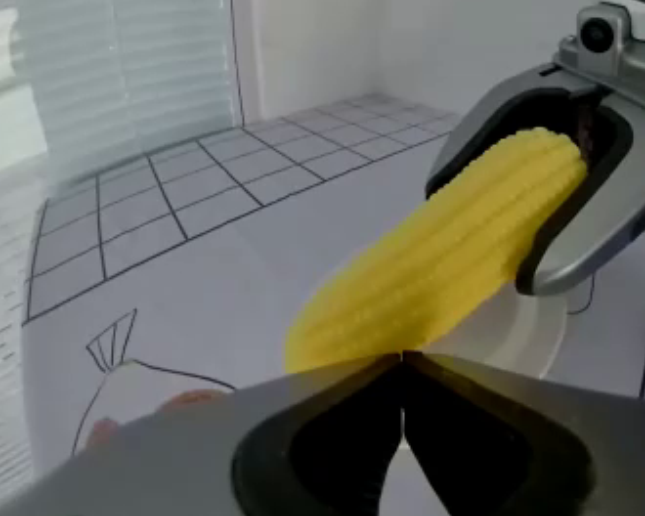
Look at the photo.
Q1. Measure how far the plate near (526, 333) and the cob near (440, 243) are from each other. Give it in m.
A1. 0.103 metres

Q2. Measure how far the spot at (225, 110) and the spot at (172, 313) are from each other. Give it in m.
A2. 0.345 metres

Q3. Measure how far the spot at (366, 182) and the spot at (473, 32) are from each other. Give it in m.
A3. 0.341 metres

